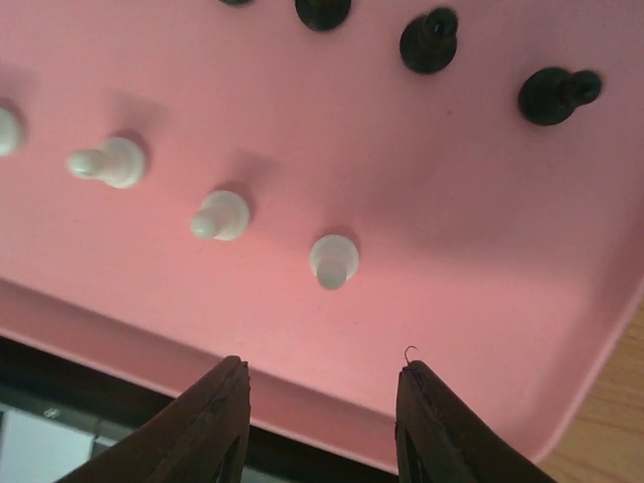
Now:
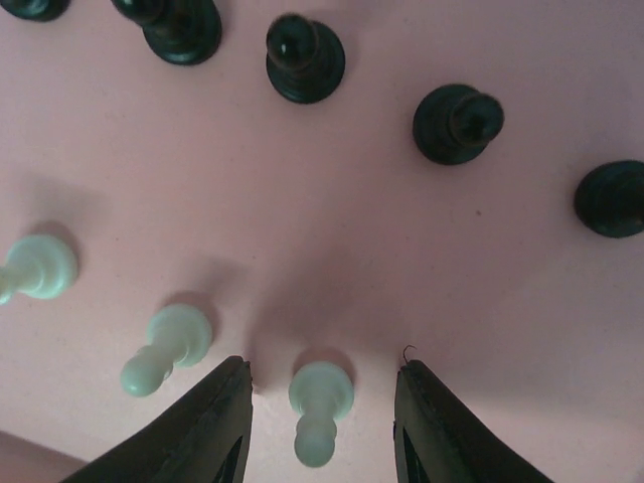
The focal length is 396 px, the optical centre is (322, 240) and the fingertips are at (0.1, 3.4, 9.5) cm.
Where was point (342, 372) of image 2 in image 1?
[351, 243]
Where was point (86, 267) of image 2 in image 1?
[154, 164]
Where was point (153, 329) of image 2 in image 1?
[206, 203]
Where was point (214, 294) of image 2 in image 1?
[252, 183]
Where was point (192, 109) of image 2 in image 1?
[240, 37]
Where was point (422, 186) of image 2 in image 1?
[407, 92]
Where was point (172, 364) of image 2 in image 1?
[221, 229]
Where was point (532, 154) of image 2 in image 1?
[485, 66]
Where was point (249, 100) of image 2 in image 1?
[281, 30]
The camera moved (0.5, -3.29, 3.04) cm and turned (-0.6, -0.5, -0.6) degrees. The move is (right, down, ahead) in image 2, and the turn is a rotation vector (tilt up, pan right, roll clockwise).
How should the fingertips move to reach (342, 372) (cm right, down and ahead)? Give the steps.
Match in image 1: (351, 243)
Lens distortion: small
With the camera's turn undone = (351, 243) rotated by (0.6, 0.5, 0.6) degrees = (354, 239)
Shift in y = 239 - 372 = -133 px
Pixels from centre = 239 - 240 = -1 px
Depth = (focal length * move down - pixels from centre * move ahead) / shift = (396 * (-3.29) - (-1) * 3.04) / (-133) = (-1302.84 - (-3.04)) / (-133) = -1299.8 / (-133) = 9.8 cm
Right of the camera = (x - centre x) * depth / focal length = (342 - 322) * 9.8 / 396 = 0.5 cm
Down from the camera = (y - centre y) * depth / focal length = (372 - 240) * 9.8 / 396 = 3.3 cm
From the fingertips = (right, down, depth) - fingertips = (0.5, 3.3, 9.8) - (0.1, 3.4, 9.5) = (0.4, -0.1, 0.3) cm
Between the fingers? yes
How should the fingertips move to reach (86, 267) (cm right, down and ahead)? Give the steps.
Match in image 1: (154, 164)
Lens distortion: small
With the camera's turn undone = (154, 164) rotated by (0.6, 0.5, 0.6) degrees = (159, 158)
Shift in y = 158 - 267 = -109 px
Pixels from centre = 158 - 240 = -82 px
Depth = (focal length * move down - pixels from centre * move ahead) / shift = (396 * (-3.29) - (-82) * 3.04) / (-109) = (-1302.84 - (-249.28)) / (-109) = -1053.56 / (-109) = 9.7 cm
Right of the camera = (x - centre x) * depth / focal length = (86 - 322) * 9.7 / 396 = -5.8 cm
Down from the camera = (y - centre y) * depth / focal length = (267 - 240) * 9.7 / 396 = 0.7 cm
From the fingertips = (right, down, depth) - fingertips = (-5.8, 0.7, 9.7) - (0.1, 3.4, 9.5) = (-5.9, -2.7, 0.2) cm
Between the fingers? no
